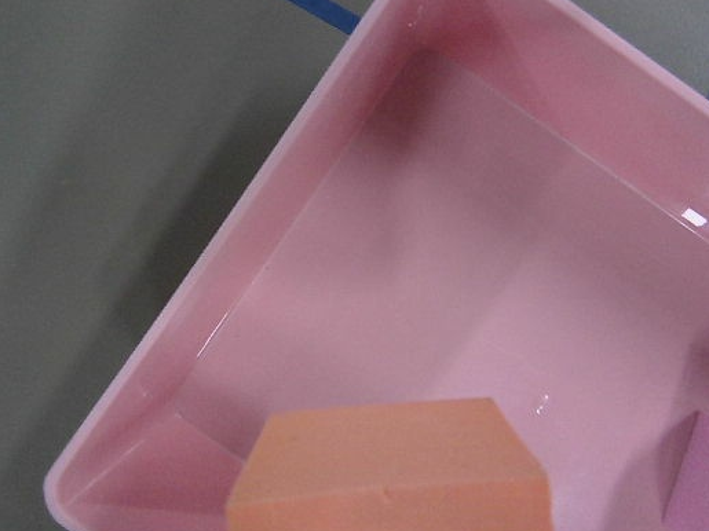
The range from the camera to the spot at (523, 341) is three hundred seventeen millimetres.
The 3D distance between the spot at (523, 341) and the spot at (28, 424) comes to two hundred fifty-five millimetres.
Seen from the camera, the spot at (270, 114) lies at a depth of three hundred twelve millimetres.
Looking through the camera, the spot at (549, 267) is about three hundred thirteen millimetres away.
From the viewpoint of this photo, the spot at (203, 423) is three hundred twenty-four millimetres away.
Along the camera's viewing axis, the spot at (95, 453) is two hundred thirty-eight millimetres out.
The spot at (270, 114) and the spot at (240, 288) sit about eighty-six millimetres from each other.
